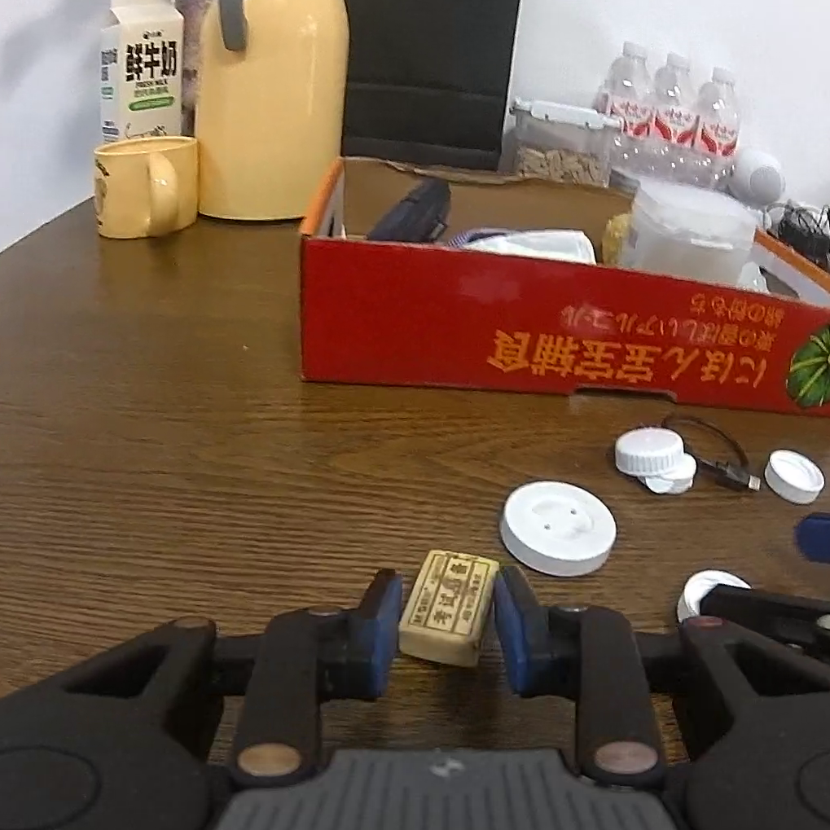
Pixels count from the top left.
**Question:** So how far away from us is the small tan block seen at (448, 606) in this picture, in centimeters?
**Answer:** about 14.6 centimeters

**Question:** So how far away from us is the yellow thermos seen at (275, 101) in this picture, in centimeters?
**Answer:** about 44.2 centimeters

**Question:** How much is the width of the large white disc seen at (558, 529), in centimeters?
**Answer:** about 4.0 centimeters

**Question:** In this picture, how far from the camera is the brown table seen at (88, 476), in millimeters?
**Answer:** about 208 millimeters

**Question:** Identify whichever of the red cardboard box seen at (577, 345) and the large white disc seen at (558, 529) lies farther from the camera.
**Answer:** the red cardboard box

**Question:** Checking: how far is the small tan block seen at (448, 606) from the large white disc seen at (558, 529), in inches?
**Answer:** about 2.8 inches

